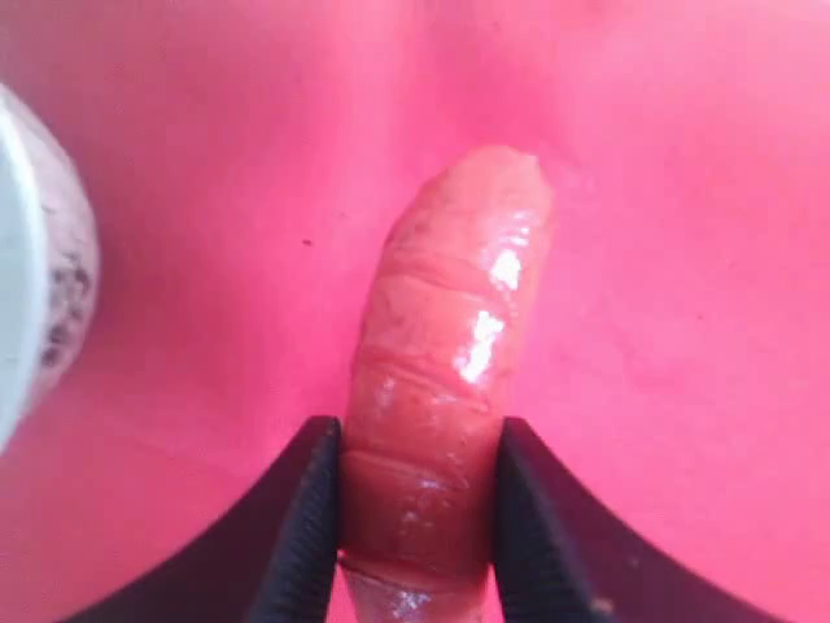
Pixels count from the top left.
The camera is 6.5 inches above the table.
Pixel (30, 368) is 2.1 inches above the table.
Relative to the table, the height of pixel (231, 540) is 3.9 inches.
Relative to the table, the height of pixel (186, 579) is 4.2 inches.
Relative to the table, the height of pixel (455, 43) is 0.0 inches.
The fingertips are 2.0 inches off the table.
